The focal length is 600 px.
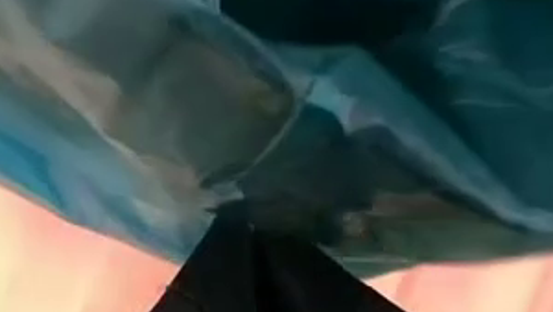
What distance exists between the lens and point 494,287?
31.3 centimetres

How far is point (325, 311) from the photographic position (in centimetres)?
7.0

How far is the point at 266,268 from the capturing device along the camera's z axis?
0.084 meters

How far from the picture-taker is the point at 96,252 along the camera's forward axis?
0.268 m

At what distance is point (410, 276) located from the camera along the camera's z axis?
303 millimetres

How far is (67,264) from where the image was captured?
0.866 feet
